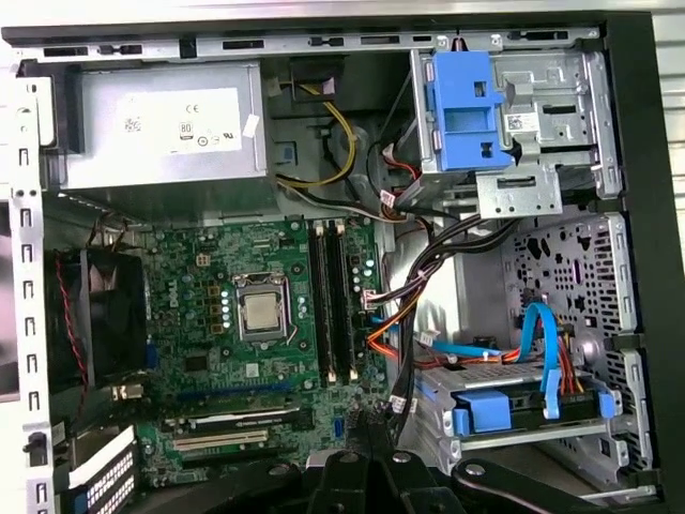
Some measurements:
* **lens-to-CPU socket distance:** 16.3 inches.
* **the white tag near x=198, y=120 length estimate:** 3.1 inches.
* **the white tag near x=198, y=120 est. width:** 1.7 inches.
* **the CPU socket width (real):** 1.9 inches.
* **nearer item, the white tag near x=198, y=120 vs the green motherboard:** The white tag.
